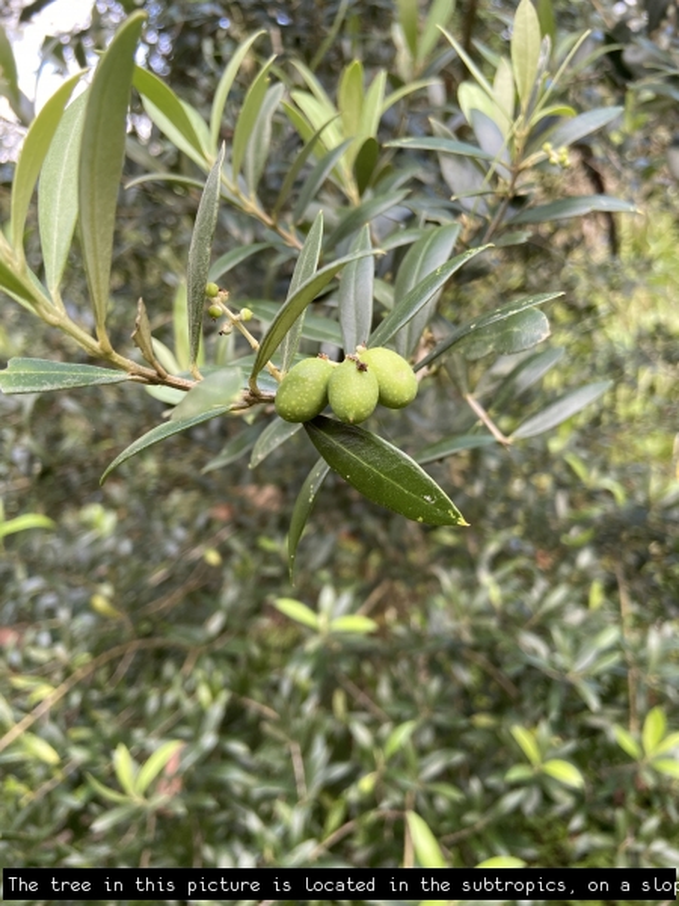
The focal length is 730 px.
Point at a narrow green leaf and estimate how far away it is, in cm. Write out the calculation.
Location: (106, 157)
Opposite edges: (97, 326), (136, 12)
Apparent size = √((136 - 97)² + (326 - 12)²) = 316 px
Real size ≈ 7.7 cm
Distance = focal length × real size / apparent size = 730 × 7.7 / 316 = 17.8 cm
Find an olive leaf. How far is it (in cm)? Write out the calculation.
Location: (382, 471)
Opposite edges: (307, 422), (465, 524)
Apparent size = √((465 - 307)² + (524 - 422)²) = 188 px
Real size ≈ 5.1 cm
Distance = focal length × real size / apparent size = 730 × 5.1 / 188 = 19.8 cm
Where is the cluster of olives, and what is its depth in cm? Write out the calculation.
Location: (346, 385)
Opposite edges: (276, 396), (414, 375)
Apparent size = √((414 - 276)² + (396 - 375)²) = 140 px
Real size ≈ 3.6 cm
Distance = focal length × real size / apparent size = 730 × 3.6 / 140 = 18.8 cm
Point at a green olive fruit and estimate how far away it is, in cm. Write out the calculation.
Location: (353, 391)
Opposite edges: (352, 358), (353, 423)
Apparent size = √((353 - 352)² + (423 - 358)²) = 65 px
Real size ≈ 1.6 cm
Distance = focal length × real size / apparent size = 730 × 1.6 / 65 = 18.0 cm
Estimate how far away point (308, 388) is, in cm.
18.5
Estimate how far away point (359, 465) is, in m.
0.196
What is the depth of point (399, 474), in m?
0.192
